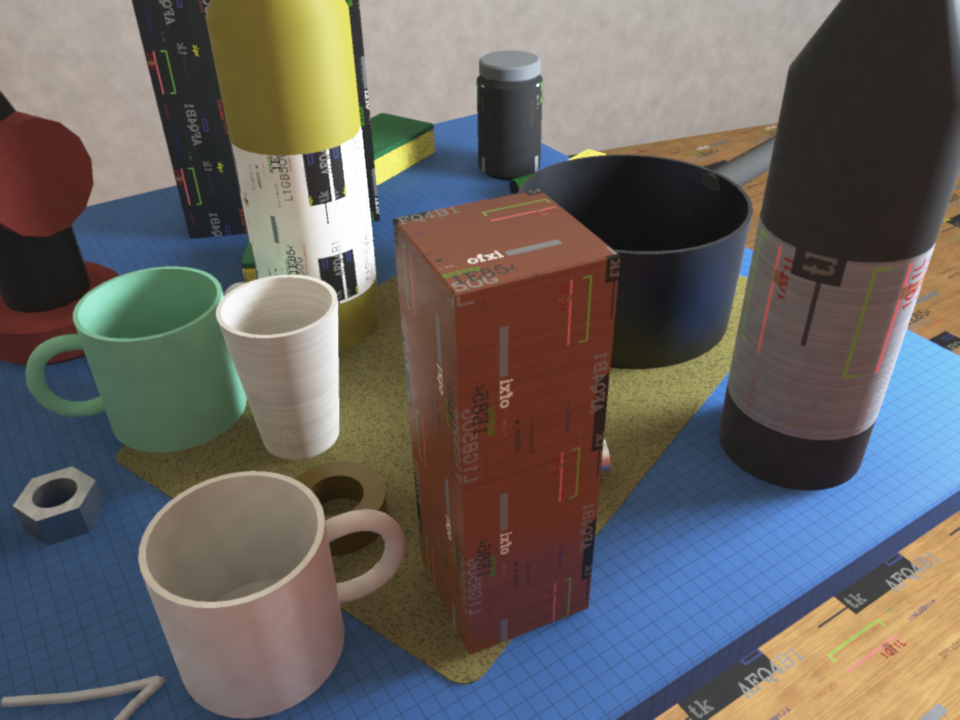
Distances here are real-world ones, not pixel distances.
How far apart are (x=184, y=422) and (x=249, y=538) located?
133 millimetres

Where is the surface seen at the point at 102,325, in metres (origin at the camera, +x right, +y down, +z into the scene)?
(-0.247, -0.023, 0.546)

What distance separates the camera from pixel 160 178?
2.84 m

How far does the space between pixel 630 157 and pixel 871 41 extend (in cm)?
31.6

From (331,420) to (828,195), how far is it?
0.31m

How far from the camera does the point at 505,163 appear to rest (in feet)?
2.83

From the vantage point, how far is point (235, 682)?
36.9 cm

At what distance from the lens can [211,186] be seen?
0.76 m

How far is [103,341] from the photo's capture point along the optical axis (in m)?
0.49

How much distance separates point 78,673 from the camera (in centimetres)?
40.8

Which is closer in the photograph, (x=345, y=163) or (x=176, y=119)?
(x=345, y=163)

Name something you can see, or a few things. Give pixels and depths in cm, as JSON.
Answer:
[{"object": "mug", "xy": [246, 557], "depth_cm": 43.3}, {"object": "pot", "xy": [657, 216], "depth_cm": 70.0}]

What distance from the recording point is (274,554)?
43.5cm

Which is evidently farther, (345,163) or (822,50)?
(345,163)

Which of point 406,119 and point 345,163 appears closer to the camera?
point 345,163

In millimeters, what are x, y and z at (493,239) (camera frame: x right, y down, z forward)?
(5, -46, 322)

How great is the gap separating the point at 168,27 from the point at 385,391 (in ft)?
1.17

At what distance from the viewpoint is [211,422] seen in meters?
0.54
